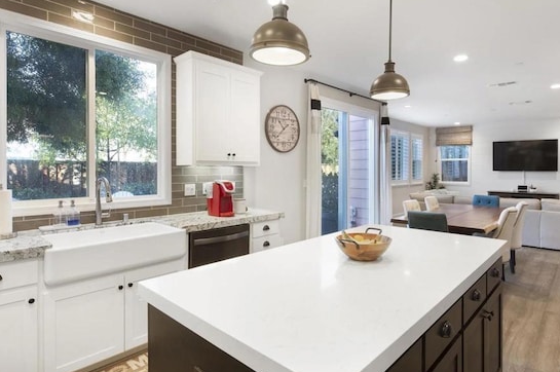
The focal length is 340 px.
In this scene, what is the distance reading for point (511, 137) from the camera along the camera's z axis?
874 centimetres

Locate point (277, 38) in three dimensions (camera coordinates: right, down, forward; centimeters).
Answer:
(-1, -63, 147)

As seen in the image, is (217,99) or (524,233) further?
(524,233)

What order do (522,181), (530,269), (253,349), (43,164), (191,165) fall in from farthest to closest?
(522,181), (530,269), (191,165), (43,164), (253,349)

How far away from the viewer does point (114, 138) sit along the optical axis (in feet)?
9.69

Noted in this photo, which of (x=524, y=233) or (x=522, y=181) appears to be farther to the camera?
(x=522, y=181)

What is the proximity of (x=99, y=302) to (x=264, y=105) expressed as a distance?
265 cm

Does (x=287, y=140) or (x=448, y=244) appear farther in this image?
(x=287, y=140)

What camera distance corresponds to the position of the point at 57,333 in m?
2.06

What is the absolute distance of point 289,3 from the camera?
2744 millimetres

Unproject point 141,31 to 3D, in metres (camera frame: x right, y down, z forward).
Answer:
(-1.18, -1.32, 3.01)

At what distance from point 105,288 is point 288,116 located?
285cm

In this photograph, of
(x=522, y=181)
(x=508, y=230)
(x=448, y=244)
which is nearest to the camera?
(x=448, y=244)

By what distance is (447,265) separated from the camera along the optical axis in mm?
1480

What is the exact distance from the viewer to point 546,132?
8258 mm

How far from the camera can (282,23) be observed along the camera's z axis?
1497 millimetres

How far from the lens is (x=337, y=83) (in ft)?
16.6

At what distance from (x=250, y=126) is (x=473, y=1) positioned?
2155 millimetres

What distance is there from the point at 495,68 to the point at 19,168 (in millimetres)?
5079

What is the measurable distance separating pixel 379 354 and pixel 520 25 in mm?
3480

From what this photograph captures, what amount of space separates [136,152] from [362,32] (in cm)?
238

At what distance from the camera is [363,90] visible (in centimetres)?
550

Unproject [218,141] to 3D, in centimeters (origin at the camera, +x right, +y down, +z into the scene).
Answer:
(-56, -41, 319)
